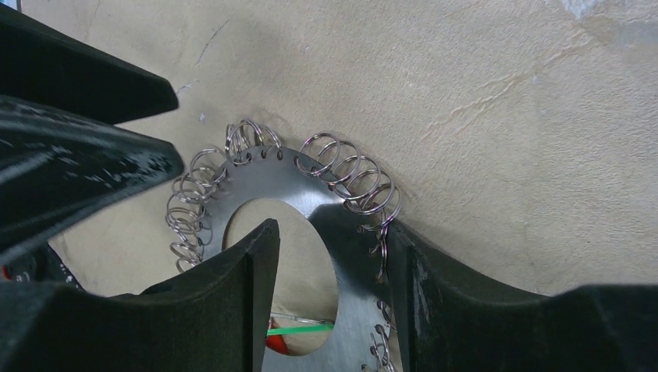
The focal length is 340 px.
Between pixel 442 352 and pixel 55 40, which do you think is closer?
pixel 442 352

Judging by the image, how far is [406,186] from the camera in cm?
14.6

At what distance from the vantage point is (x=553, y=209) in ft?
0.391

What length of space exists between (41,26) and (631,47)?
0.656ft

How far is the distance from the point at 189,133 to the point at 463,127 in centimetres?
16.0

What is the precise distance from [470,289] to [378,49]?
4.21 inches

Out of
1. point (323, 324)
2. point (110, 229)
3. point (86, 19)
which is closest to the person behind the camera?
point (323, 324)

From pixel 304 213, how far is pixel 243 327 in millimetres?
83

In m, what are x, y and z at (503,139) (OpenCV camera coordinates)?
(0.065, -0.017, 0.124)

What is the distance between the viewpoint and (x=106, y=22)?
235 millimetres

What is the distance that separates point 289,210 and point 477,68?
4.33 inches

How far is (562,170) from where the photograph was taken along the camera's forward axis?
11.6 cm

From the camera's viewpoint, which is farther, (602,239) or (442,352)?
(602,239)

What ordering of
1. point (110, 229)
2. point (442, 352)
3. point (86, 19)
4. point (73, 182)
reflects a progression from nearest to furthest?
point (442, 352) < point (73, 182) < point (86, 19) < point (110, 229)

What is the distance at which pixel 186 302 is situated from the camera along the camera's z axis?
0.059 metres

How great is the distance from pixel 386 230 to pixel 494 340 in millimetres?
97

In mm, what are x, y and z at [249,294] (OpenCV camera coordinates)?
(-22, 31, 95)

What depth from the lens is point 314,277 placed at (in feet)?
0.588

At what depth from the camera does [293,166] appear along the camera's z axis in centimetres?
16.7

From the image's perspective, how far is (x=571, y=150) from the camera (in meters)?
0.114

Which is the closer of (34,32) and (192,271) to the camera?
(192,271)

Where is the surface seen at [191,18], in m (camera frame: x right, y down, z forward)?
(-0.078, -0.095, 0.194)

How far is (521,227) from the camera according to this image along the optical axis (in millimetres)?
125
